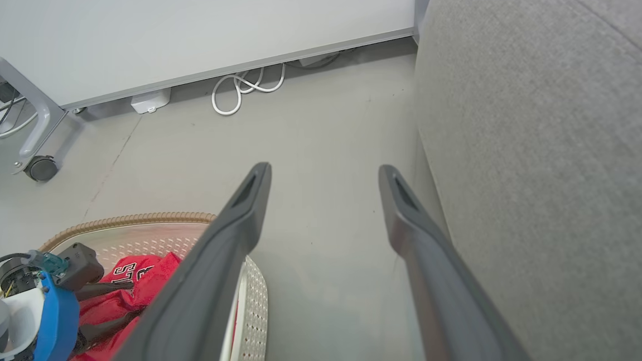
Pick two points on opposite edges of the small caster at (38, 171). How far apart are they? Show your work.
Actual size ≈ 6.7 cm
Edge pixels: (31, 179), (52, 157)
Size in the image = sqrt((52 - 31)^2 + (179 - 157)^2) = 30 px
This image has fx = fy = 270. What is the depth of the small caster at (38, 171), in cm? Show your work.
Distance from the camera = focal length * actual size / size in the image = 270 * 6.7 / 30 = 60.3 cm
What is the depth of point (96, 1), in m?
0.506
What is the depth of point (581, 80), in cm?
11.9
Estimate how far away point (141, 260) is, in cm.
36.3
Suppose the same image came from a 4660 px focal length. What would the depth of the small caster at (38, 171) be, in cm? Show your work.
Distance from the camera = focal length * actual size / size in the image = 4660 * 6.7 / 30 = 1040.7 cm
